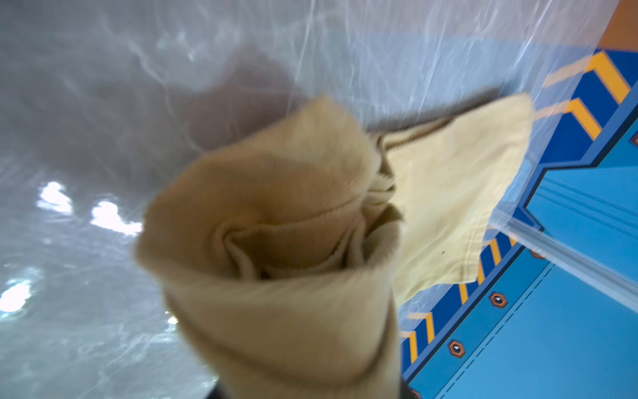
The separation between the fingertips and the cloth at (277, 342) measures 0.04m.
